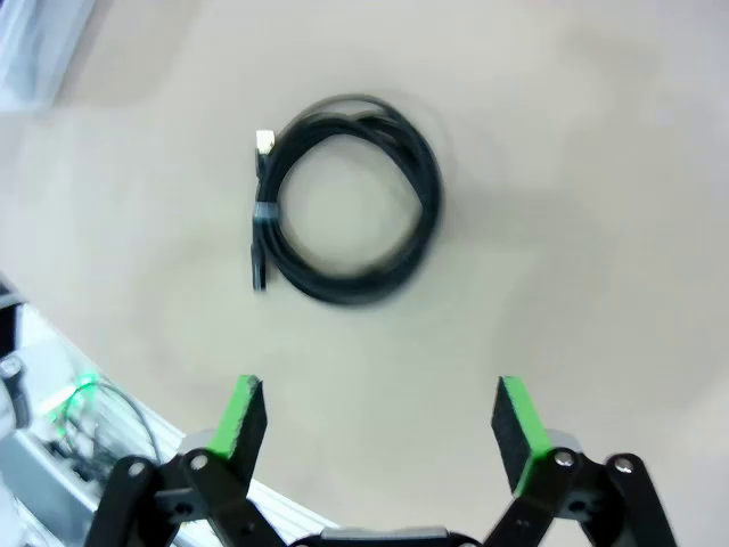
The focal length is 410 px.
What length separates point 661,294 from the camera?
250 mm

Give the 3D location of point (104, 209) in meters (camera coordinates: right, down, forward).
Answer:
(-0.248, -0.071, 0.329)

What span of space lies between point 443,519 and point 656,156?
1.123ft

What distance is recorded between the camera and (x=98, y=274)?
34.6cm

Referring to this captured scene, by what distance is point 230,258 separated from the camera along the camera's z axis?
1.021ft

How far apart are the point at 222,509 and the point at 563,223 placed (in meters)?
0.260

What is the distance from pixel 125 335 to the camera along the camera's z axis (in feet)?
1.159

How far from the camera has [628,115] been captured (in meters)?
0.230

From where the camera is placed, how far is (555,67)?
23.4 cm

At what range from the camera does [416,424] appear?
0.309 metres

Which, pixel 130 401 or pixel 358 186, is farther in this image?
pixel 130 401

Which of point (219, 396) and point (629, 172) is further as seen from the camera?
point (219, 396)

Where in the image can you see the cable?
(345,217)

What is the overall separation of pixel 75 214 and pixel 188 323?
0.174 m

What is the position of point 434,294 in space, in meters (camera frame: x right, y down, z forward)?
(0.047, 0.007, 0.286)

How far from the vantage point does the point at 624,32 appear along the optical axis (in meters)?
0.215

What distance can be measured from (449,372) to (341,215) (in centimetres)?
13.7

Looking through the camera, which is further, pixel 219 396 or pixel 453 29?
pixel 219 396
